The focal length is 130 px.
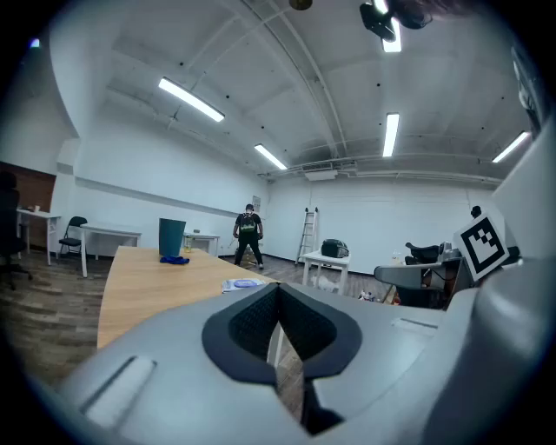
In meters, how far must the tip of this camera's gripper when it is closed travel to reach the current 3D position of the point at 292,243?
4.41

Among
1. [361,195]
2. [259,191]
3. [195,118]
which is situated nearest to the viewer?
[195,118]

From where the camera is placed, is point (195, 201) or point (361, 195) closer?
point (195, 201)

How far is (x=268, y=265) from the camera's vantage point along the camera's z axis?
368.4 centimetres

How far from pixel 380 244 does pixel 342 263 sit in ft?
8.49

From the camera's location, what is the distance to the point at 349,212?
141.97 inches

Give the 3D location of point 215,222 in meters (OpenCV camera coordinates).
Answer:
(-1.742, 0.107, 3.556)

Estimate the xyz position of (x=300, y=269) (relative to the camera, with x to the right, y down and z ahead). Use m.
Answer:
(0.655, 1.447, 3.500)

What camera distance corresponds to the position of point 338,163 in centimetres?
346.2

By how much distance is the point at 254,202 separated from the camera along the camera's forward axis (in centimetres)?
471.6

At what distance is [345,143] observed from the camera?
2.88 m

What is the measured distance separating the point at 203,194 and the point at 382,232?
16.140 ft

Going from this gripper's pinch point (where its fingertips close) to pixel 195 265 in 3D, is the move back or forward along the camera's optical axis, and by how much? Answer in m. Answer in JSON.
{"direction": "forward", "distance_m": 0.670}

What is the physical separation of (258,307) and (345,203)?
4238mm

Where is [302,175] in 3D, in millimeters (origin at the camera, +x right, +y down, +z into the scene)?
(947, -1578, 4599)

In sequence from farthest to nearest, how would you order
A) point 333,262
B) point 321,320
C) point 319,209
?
point 319,209 > point 333,262 > point 321,320

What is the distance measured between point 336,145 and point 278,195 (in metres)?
2.74

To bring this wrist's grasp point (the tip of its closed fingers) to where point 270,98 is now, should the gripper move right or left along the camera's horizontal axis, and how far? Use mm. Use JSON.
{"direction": "left", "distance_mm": 122}

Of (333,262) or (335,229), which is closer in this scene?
(333,262)

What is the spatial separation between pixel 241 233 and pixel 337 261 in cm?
225.1

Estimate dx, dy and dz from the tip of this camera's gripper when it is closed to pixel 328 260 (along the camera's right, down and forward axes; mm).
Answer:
(636, 467, 1409)

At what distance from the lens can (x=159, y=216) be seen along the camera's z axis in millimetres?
2321

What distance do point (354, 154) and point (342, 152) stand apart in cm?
41.9

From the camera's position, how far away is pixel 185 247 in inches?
42.33

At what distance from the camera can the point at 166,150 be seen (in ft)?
7.28

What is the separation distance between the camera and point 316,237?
157.95 inches

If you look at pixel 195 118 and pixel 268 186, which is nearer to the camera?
pixel 195 118
